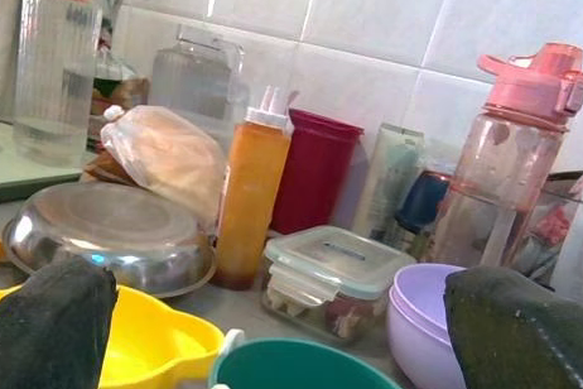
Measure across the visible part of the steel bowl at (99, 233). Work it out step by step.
Real size ≈ 16.7 cm
Edges: (15, 217), (213, 255)
Apparent size = √((213 - 15)² + (255 - 217)²) = 202 px
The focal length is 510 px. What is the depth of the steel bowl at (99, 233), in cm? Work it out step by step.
Depth = focal length × real size / apparent size = 510 × 16.7 / 202 = 42.2 cm
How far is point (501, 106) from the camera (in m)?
0.44
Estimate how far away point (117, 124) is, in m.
0.51
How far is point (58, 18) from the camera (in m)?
0.60
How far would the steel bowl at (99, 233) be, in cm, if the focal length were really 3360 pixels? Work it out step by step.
Depth = focal length × real size / apparent size = 3360 × 16.7 / 202 = 277.8 cm
